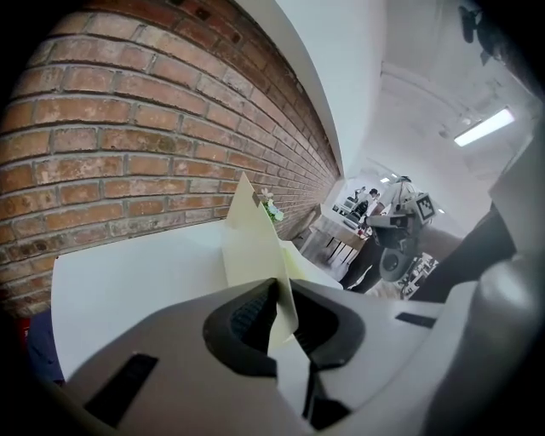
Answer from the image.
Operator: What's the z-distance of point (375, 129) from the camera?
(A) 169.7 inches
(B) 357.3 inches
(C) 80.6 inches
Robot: (C) 80.6 inches
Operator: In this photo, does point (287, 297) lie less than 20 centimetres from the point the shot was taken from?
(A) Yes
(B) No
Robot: (A) Yes
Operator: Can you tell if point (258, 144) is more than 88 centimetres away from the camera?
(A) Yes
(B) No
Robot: (B) No
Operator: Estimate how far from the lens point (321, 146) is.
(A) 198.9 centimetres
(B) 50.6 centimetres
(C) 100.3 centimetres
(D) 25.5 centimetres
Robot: (C) 100.3 centimetres
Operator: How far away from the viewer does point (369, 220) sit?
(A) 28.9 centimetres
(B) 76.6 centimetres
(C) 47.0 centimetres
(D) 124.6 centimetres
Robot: (A) 28.9 centimetres
